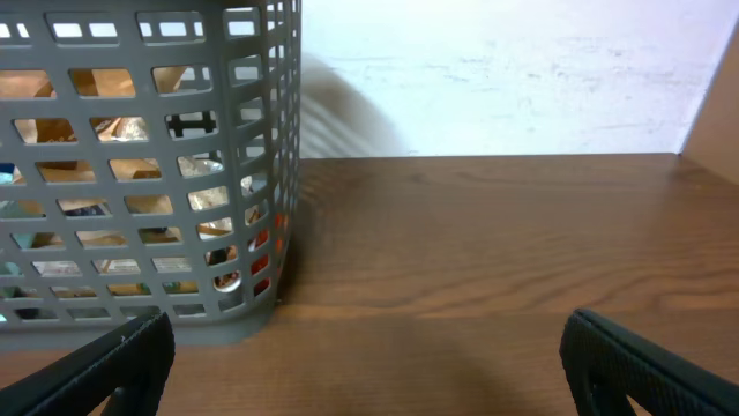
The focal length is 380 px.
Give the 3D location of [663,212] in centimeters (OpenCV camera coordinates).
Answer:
(37.7, 0.7, 47.0)

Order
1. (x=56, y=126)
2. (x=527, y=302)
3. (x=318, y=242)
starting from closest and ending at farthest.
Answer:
1. (x=56, y=126)
2. (x=527, y=302)
3. (x=318, y=242)

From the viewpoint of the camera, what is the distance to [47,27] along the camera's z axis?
0.521 feet

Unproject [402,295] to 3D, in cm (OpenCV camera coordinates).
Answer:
(3.4, 8.3, 35.0)

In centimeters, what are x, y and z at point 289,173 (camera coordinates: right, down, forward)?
(-6.8, -2.9, 33.0)

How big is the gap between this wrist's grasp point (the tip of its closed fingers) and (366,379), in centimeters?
20.3

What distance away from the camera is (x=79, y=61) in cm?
16.7

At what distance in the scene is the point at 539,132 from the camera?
0.61m

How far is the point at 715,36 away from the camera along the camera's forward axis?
545 millimetres

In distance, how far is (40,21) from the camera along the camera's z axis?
15.7 cm

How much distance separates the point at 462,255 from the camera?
1.314 feet

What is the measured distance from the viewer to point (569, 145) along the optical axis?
2.046 feet

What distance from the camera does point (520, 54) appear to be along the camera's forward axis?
0.55 metres

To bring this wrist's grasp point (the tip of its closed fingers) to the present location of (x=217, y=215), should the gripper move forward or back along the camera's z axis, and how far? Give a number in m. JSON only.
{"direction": "forward", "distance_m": 0.132}

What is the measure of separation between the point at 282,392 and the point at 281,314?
0.08 meters

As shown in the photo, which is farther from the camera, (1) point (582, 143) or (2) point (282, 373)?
(1) point (582, 143)

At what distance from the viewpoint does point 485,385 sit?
0.27 metres

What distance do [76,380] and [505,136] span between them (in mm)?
634

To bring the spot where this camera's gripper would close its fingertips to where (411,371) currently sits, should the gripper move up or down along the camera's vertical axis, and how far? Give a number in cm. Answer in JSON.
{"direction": "down", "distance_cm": 8.9}

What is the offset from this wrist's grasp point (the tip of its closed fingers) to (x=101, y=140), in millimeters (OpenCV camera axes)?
(-136, -69, 96)

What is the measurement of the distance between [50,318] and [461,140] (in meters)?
0.55

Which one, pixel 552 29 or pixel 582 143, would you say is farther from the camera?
pixel 582 143

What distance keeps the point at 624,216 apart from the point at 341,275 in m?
0.36

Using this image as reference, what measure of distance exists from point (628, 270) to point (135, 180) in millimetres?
435

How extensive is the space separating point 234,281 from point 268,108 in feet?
0.41

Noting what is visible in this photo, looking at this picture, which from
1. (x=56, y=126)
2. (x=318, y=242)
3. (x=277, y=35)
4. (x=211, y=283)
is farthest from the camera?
(x=318, y=242)

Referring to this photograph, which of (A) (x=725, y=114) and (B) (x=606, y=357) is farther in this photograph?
(A) (x=725, y=114)
